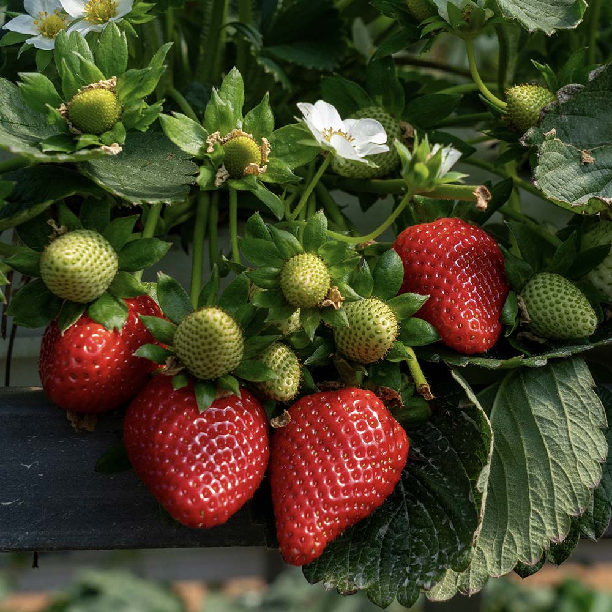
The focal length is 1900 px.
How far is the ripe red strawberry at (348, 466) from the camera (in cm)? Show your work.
Opposite edges: (310, 395), (310, 563)
Real size: about 4.4 cm
Size in the image = 563 - 395 = 168 px
Distance from the camera = focal length * real size / size in the image = 1900 * 4.4 / 168 = 49.8 cm
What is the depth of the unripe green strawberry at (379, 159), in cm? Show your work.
Opposite edges: (366, 107), (366, 178)
Real size: about 2.1 cm
Size in the image = 178 - 107 = 71 px
Distance from the camera = focal length * real size / size in the image = 1900 * 2.1 / 71 = 56.2 cm
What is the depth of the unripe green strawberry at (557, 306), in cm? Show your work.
Opposite edges: (519, 307), (592, 308)
Real size: about 2.0 cm
Size in the image = sqrt((592 - 519)^2 + (308 - 307)^2) = 73 px
Distance from the camera = focal length * real size / size in the image = 1900 * 2.0 / 73 = 52.1 cm
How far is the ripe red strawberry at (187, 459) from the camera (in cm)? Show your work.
Opposite edges: (190, 384), (190, 527)
Real size: about 3.7 cm
Size in the image = 527 - 384 = 143 px
Distance from the camera = focal length * real size / size in the image = 1900 * 3.7 / 143 = 49.2 cm
